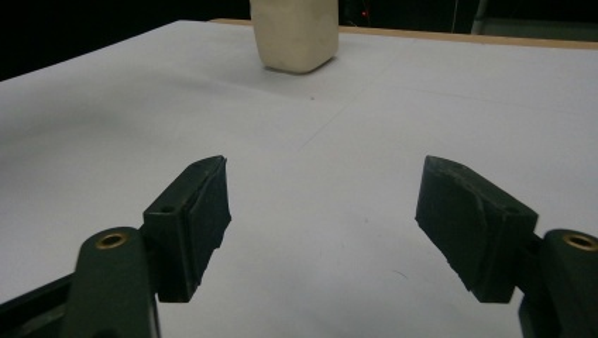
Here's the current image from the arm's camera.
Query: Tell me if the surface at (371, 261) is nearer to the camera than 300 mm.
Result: yes
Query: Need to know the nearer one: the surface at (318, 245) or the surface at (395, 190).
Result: the surface at (318, 245)
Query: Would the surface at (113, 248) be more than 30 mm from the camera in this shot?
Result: yes
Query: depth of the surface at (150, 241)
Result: about 70 mm
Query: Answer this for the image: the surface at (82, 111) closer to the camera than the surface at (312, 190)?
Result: no
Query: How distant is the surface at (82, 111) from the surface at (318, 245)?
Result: about 322 mm
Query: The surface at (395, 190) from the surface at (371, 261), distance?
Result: about 55 mm
